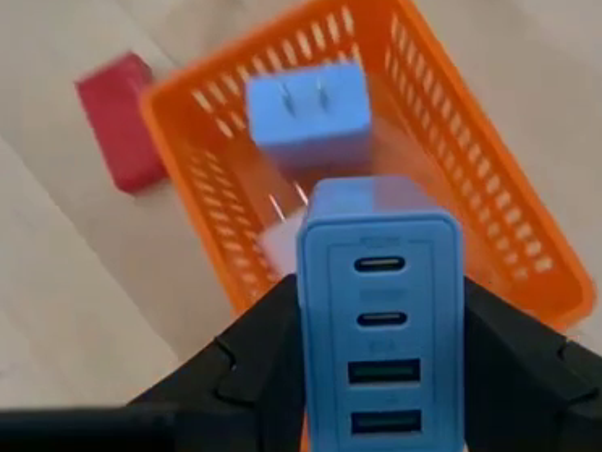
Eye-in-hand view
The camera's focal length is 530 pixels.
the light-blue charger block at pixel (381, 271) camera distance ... 8.4 centimetres
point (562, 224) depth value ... 22.6 centimetres
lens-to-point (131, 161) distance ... 25.2 centimetres
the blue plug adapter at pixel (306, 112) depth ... 19.5 centimetres
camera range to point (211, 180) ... 22.7 centimetres
